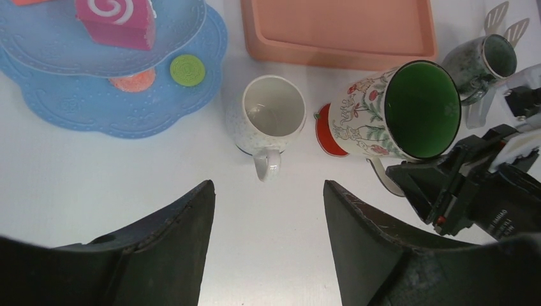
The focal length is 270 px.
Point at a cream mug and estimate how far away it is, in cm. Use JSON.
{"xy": [265, 117], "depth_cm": 39.2}
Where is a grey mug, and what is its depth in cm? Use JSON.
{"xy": [480, 63], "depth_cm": 44.2}
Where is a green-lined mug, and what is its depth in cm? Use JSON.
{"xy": [395, 113], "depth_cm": 33.5}
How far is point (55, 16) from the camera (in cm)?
24.4
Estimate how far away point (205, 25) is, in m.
0.387
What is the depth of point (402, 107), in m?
0.332
